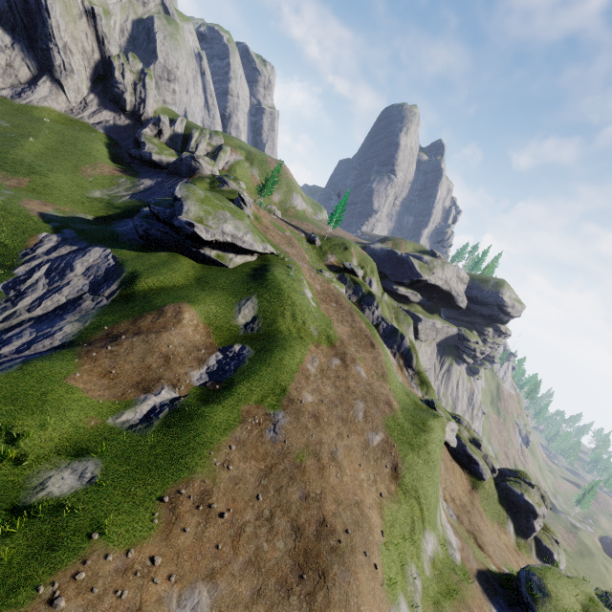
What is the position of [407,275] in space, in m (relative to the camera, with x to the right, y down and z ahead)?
(21.88, -6.47, 65.75)

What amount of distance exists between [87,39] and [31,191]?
42.0 meters

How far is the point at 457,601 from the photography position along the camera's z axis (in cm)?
1980

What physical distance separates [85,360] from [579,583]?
134 feet

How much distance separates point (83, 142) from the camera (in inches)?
2112

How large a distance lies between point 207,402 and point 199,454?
4.09 metres

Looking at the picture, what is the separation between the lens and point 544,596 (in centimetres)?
2122

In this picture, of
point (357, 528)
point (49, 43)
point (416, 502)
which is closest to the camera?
point (357, 528)

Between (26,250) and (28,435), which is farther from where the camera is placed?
(26,250)

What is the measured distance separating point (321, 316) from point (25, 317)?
1064 inches

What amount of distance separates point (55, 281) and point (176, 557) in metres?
27.6

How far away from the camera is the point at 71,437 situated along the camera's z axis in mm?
15758

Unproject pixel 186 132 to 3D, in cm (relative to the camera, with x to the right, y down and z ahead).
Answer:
(-2604, -3797, 6694)

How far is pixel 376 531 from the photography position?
1692 cm

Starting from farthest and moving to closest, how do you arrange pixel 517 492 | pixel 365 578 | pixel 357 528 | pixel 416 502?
pixel 517 492, pixel 416 502, pixel 357 528, pixel 365 578

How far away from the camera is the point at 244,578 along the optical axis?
13.0m

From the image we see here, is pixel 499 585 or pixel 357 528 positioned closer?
pixel 357 528

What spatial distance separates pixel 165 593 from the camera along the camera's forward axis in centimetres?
1154

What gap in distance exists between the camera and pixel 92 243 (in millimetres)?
33031

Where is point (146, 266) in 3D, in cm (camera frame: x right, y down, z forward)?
(-1611, -402, 3097)

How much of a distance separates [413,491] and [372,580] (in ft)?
26.6

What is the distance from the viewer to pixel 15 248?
31312 millimetres

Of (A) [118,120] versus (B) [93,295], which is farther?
(A) [118,120]
